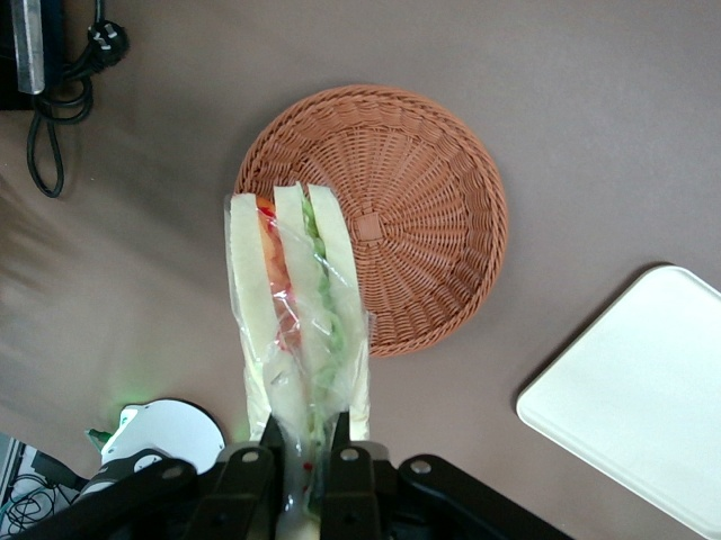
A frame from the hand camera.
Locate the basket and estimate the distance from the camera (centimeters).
(417, 225), 49.2 cm
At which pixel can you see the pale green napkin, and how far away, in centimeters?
Not in this picture
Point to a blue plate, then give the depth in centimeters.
No blue plate visible
